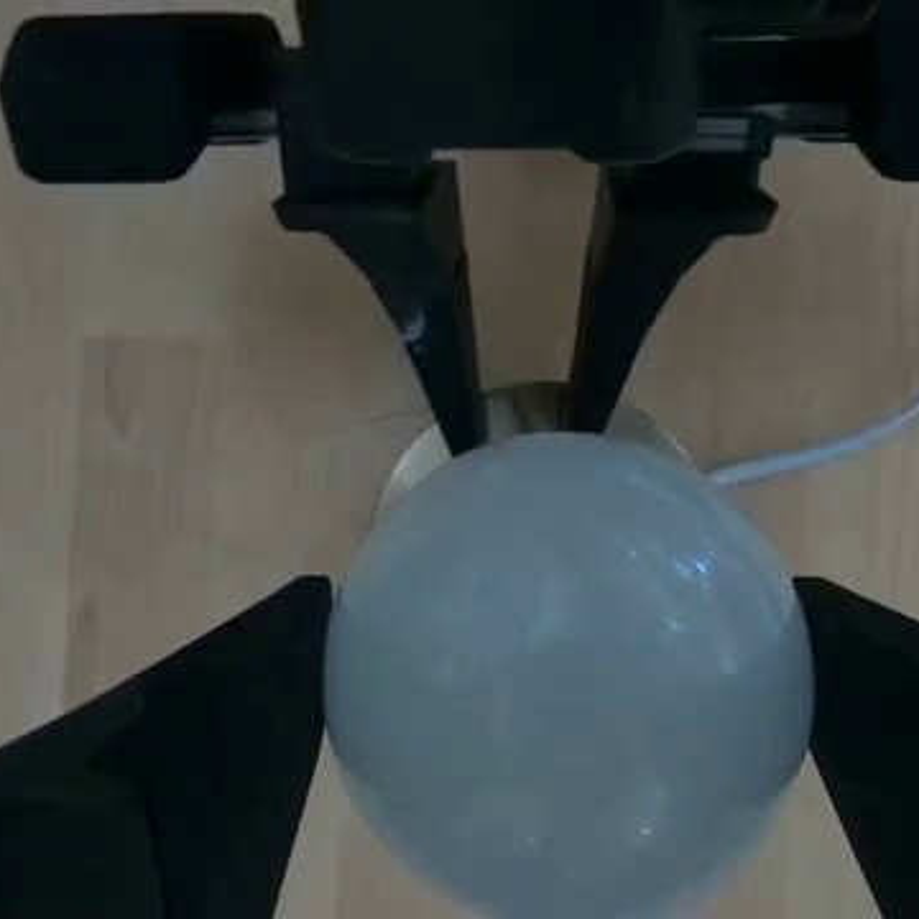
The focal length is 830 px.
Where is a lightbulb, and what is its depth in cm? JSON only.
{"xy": [562, 652], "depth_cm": 8.5}
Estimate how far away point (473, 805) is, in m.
0.09
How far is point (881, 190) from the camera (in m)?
0.24
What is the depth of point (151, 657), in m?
0.25
